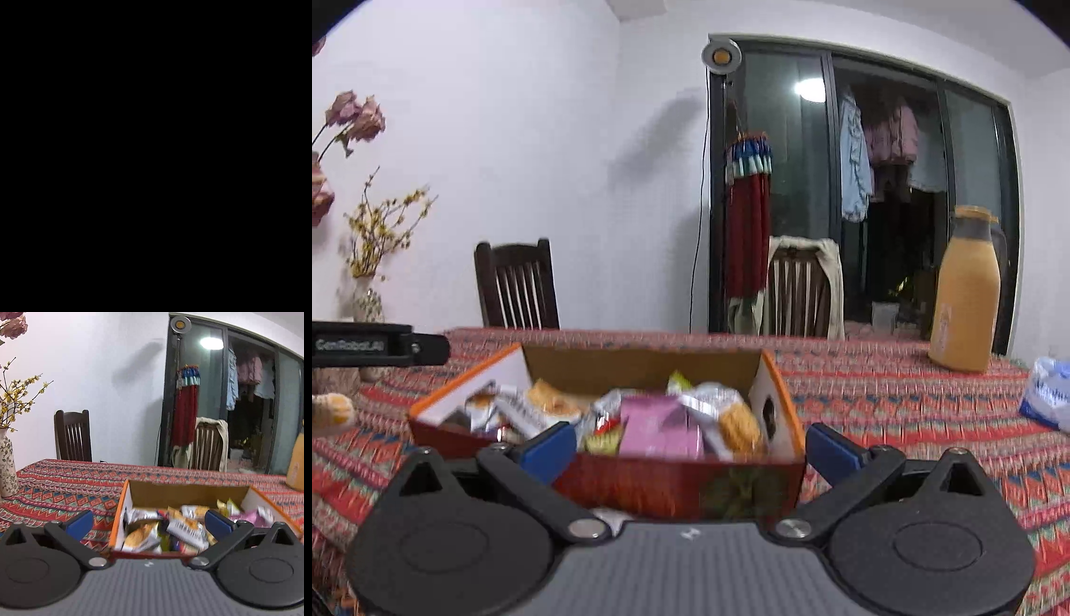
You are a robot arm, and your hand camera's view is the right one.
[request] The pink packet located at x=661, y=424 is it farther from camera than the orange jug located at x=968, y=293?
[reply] no
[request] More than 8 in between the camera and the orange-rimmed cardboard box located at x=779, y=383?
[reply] yes
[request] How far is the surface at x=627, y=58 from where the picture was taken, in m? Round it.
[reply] That's 1.65 m.
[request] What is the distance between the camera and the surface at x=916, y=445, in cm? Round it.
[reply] The depth is 32 cm.
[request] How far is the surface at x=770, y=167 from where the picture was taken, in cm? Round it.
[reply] Estimated at 145 cm.
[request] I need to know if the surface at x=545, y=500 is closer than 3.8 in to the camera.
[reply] yes
